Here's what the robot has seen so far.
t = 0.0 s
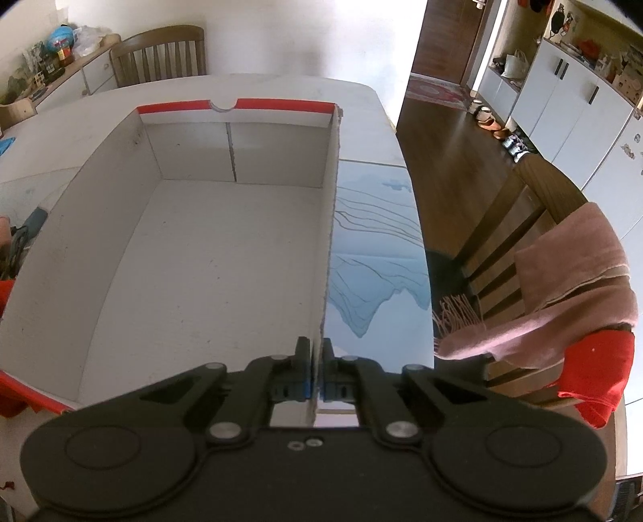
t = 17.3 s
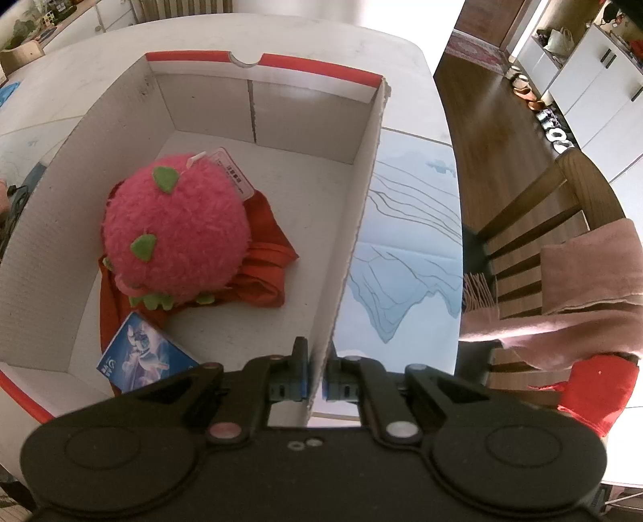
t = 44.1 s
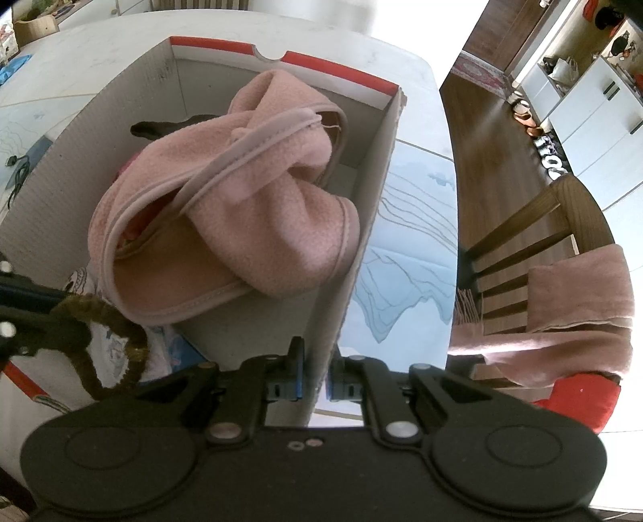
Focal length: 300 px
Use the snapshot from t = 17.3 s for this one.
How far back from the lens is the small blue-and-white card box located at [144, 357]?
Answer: Somewhere near 6.4 inches.
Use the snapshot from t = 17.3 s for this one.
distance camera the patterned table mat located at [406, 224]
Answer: The patterned table mat located at [406, 224] sits about 10.8 inches away.
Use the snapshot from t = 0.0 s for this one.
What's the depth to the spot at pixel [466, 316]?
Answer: Roughly 23.9 inches.
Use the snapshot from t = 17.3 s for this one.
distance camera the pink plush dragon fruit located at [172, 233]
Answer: The depth is 6.0 inches.
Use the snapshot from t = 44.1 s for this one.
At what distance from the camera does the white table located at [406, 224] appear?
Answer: 11.3 inches from the camera.
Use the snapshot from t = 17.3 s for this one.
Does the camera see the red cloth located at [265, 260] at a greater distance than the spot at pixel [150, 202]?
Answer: yes
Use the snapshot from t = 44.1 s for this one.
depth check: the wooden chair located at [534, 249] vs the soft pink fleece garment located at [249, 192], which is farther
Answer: Probably the wooden chair.
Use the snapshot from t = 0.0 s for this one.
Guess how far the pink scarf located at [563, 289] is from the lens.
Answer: About 14.4 inches.
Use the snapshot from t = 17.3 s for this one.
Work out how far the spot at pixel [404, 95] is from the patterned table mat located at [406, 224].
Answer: Somewhere around 7.9 inches.
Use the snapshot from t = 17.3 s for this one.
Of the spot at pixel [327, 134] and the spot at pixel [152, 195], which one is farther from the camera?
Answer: My answer is the spot at pixel [327, 134].
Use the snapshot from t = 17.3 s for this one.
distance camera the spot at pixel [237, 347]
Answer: Depth: 8.7 inches.
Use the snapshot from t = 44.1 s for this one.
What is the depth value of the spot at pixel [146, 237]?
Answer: Around 5.2 inches.
